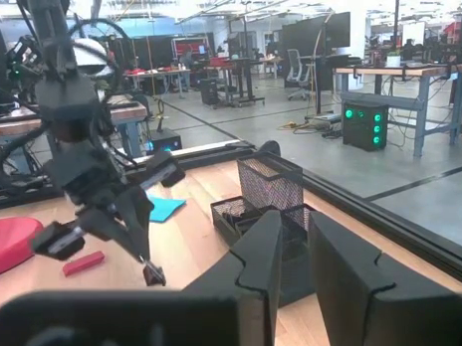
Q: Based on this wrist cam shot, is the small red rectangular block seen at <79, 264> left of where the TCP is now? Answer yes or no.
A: Yes.
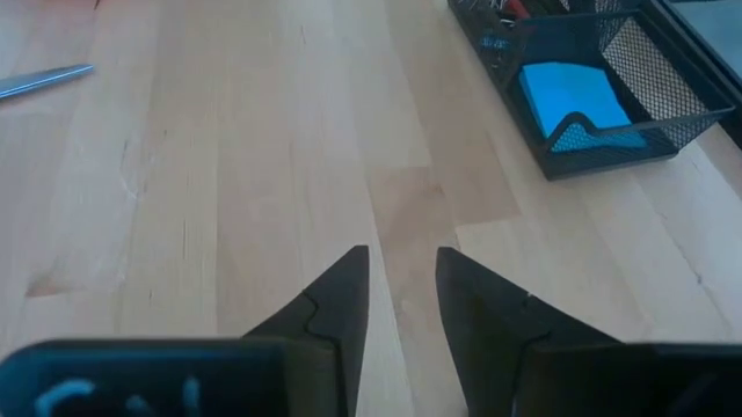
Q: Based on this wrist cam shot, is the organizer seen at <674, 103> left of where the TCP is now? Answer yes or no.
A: No.
